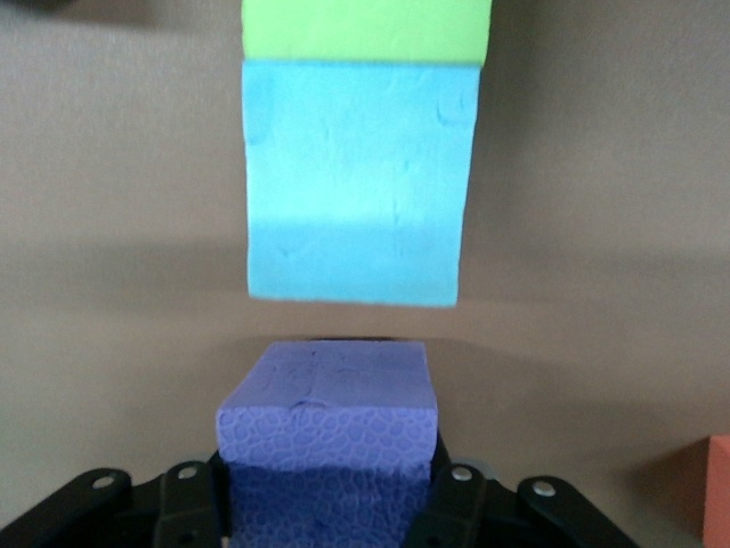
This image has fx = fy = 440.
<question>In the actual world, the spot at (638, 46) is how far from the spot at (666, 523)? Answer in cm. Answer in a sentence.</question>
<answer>In the real scene, the spot at (638, 46) and the spot at (666, 523) are separated by 20.3 cm, point to point.</answer>
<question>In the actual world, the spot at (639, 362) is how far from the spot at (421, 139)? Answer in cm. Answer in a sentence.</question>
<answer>In the real scene, the spot at (639, 362) and the spot at (421, 139) are separated by 13.8 cm, point to point.</answer>
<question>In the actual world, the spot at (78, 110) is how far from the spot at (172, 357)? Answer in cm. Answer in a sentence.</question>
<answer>In the real scene, the spot at (78, 110) and the spot at (172, 357) are separated by 10.6 cm, point to point.</answer>
